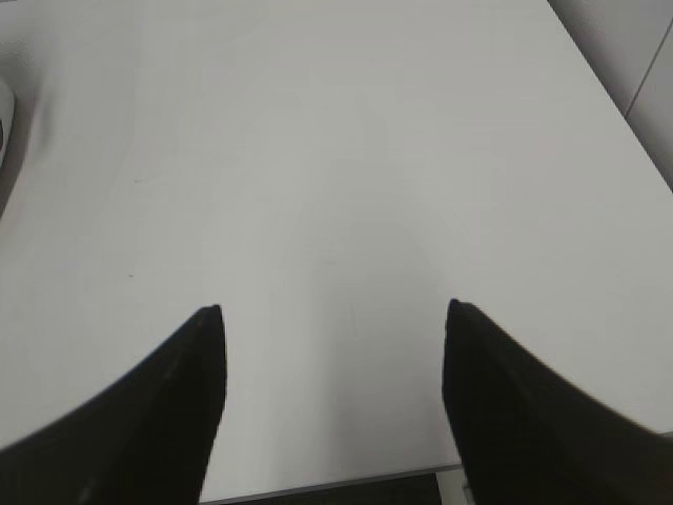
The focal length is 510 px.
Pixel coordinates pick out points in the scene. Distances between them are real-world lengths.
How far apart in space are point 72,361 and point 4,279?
0.097 meters

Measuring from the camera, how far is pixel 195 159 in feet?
1.494

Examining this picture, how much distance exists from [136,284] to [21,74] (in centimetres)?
30.4

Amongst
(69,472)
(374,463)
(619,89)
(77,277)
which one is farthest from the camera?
(619,89)

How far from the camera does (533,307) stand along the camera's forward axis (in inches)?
13.95

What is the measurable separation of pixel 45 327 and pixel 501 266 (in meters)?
0.328

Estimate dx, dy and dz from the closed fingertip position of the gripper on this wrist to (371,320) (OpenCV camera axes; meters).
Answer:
(0.024, 0.035, 0.239)

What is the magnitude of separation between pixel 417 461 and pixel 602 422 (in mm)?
260

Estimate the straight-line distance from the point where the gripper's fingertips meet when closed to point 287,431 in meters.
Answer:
0.225

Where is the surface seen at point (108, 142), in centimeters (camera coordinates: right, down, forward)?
(-21.0, -8.3, 47.4)

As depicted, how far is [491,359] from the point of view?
9.2 cm

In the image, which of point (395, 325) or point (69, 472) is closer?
point (69, 472)

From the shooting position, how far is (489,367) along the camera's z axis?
0.299 ft

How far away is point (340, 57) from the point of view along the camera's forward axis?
1.691ft

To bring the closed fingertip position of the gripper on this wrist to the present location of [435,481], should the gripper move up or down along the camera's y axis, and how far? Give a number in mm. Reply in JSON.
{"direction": "down", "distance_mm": 120}

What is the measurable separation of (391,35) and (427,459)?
40.1 cm

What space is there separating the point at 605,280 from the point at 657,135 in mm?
165

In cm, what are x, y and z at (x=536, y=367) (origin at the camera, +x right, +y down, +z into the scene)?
(3.4, 2.3, 9.0)

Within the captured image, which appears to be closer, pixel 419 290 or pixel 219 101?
pixel 419 290

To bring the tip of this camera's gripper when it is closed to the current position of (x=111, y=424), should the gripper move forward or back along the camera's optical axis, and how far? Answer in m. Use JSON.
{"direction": "back", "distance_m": 0.048}

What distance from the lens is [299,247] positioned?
15.61 inches

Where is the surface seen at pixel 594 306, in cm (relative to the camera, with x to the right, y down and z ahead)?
(17.3, 5.0, 35.2)

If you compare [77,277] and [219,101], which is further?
[219,101]

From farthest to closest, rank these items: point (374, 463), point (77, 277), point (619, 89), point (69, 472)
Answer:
point (619, 89)
point (77, 277)
point (374, 463)
point (69, 472)

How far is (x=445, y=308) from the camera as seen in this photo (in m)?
0.359

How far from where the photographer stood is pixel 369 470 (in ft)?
1.009

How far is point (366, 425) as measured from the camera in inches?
12.65
